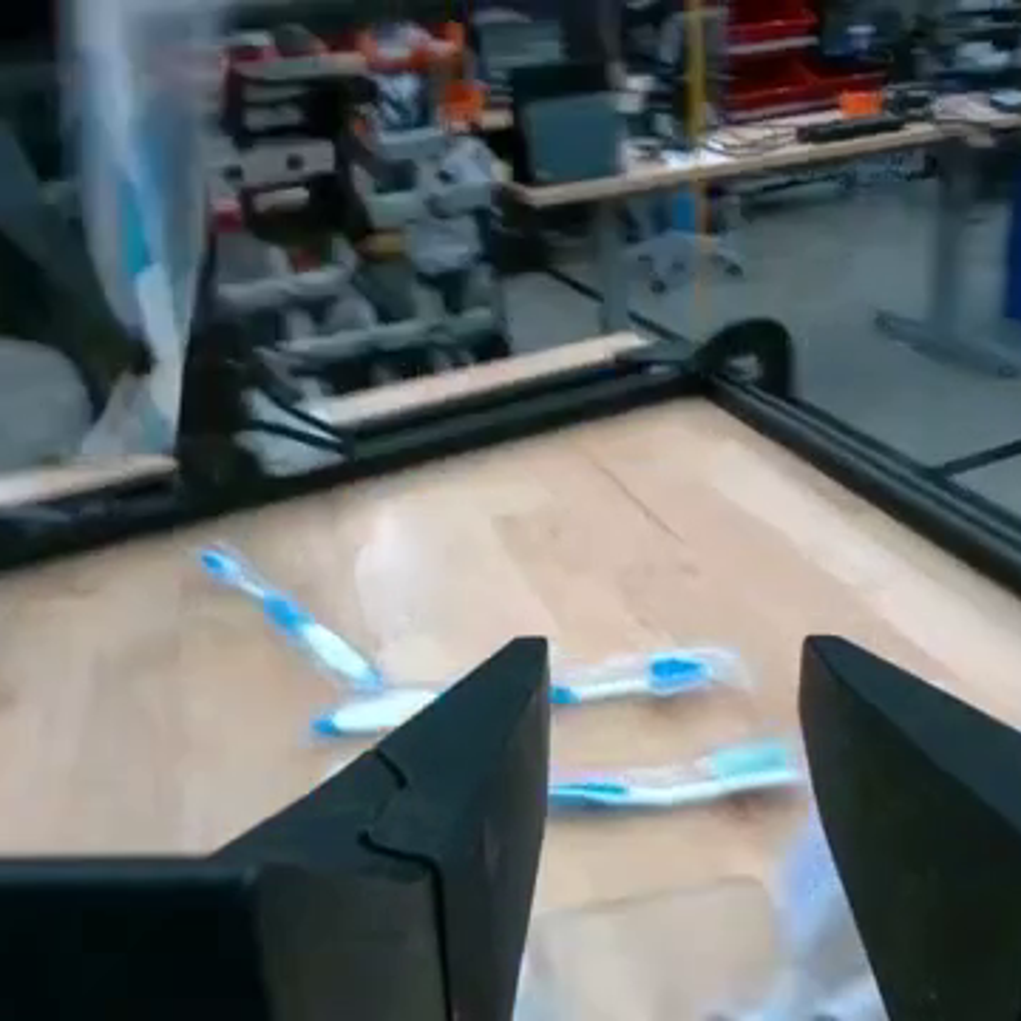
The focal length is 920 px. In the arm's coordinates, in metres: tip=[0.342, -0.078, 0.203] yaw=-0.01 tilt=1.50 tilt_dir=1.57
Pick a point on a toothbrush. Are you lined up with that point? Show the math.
Toothbrush: pixel (327, 648)
Going straight down, the gripper lands: below the image
Gap right in the image ≈ -0.170 m
Gap up in the image ≈ 0.308 m
Image right, in the arm's axes = (cos(yaw), sin(yaw)) = (cos(-0.01), sin(-0.01)) = (1.000, -0.010)
Image up, in the arm's axes = (-sin(yaw), cos(yaw)) = (0.010, 1.000)
Move = gap right × image right + gap up × image up = -0.170 × (1.000, -0.010) + 0.308 × (0.010, 1.000) = (-0.167, 0.310) m
Goal = tip + move = (0.342, -0.078) + (-0.167, 0.310) = (0.175, 0.232) m
Length of the move = √((-0.167)² + 0.310²) = 0.352 m
Lined up (within 0.02 m)? 0.352 ≥ 0.02, so no
